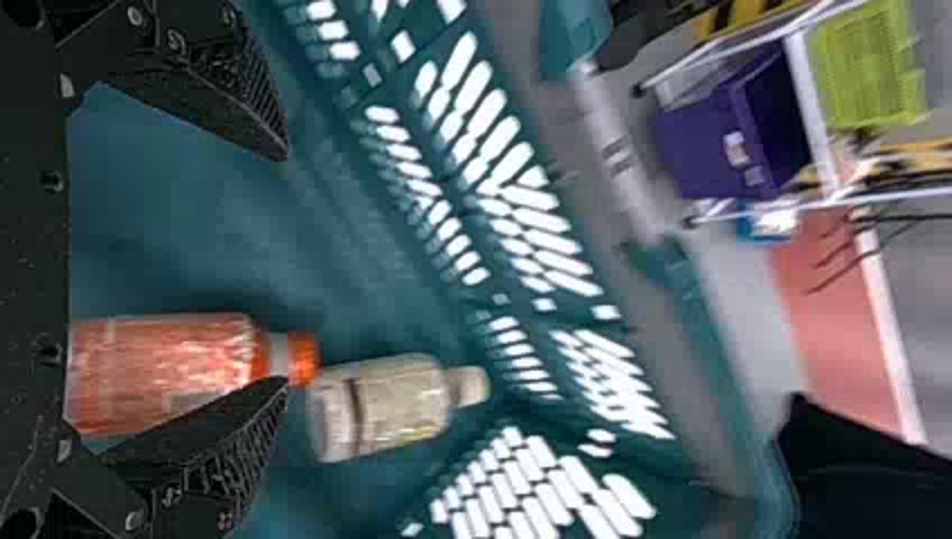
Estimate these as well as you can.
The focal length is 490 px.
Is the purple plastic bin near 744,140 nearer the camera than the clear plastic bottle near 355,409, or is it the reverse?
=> the clear plastic bottle
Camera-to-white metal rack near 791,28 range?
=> 133.6 centimetres
